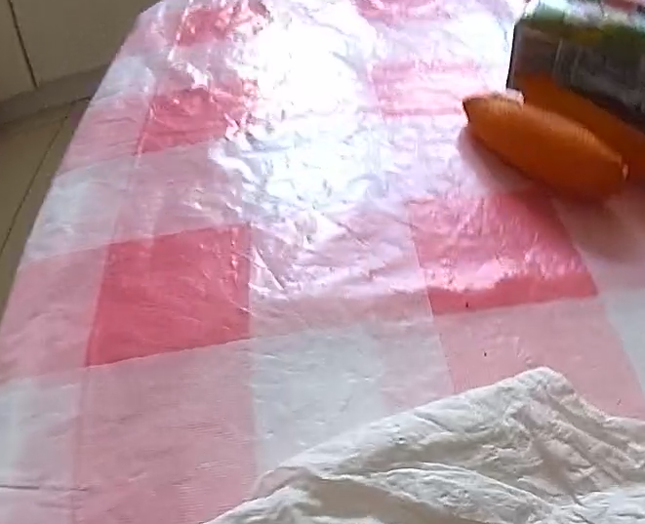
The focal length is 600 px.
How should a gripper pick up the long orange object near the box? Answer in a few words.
Gently, across its narrow middle

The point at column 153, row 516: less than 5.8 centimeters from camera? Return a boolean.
false

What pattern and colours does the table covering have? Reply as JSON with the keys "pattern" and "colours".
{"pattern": "checked", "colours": ["red", "pink", "white"]}

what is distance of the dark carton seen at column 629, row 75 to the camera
~21.7 centimeters

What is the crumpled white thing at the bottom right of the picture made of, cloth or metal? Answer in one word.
Cloth

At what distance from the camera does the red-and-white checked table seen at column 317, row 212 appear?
~21.7 centimeters

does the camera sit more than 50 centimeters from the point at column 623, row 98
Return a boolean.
false

